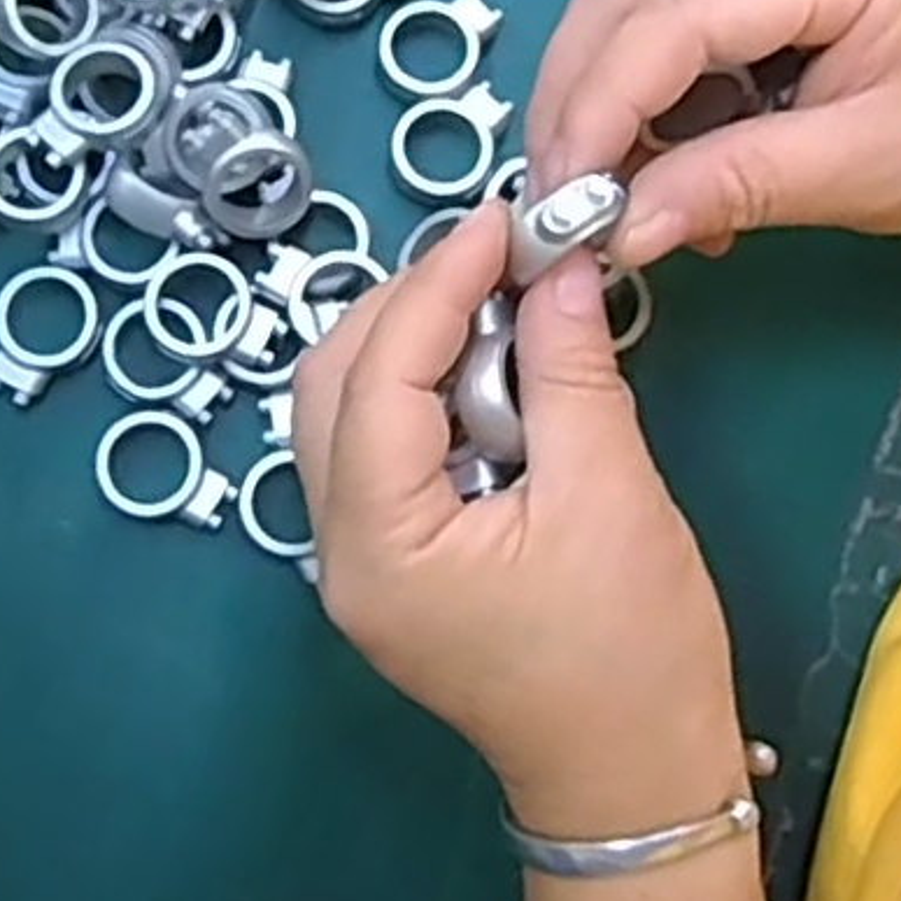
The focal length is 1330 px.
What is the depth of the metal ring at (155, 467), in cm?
32.1
